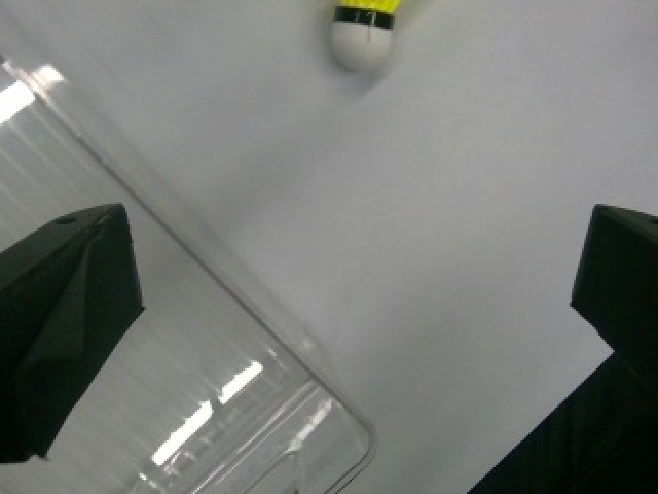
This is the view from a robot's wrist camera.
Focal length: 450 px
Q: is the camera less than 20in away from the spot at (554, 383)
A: yes
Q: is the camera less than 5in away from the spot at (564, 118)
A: no
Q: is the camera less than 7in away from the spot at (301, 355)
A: no
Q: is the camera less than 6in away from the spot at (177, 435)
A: no
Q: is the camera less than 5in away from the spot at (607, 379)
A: no
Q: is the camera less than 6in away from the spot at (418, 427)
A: no
